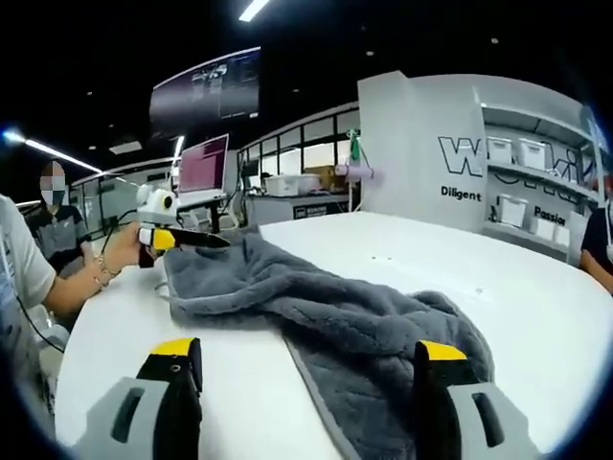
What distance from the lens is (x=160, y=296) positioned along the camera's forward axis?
0.263 m

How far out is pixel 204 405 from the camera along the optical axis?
110 mm

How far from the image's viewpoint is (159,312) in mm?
222

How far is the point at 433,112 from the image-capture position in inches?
68.88

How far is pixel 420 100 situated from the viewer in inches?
70.22

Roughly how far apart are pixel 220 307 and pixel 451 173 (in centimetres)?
264.4

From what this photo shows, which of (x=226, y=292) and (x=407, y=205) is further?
(x=407, y=205)

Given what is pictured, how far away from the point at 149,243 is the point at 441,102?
9.692 feet

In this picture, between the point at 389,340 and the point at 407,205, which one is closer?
the point at 389,340

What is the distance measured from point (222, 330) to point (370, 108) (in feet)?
10.206

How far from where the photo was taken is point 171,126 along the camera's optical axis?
633mm

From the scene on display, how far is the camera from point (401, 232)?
2.105ft

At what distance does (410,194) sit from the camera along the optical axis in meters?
2.331

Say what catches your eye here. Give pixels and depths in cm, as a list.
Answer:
- monitor (203, 165): 73.2 cm
- towel (326, 308): 18.0 cm
- bare table (238, 383): 14.0 cm

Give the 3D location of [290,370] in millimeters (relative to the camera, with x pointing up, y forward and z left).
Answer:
(-112, 159, 16)

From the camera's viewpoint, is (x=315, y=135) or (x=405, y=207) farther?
(x=315, y=135)

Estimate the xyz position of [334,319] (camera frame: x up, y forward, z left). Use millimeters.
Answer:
(-62, 167, -23)

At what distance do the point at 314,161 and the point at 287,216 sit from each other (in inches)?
94.16
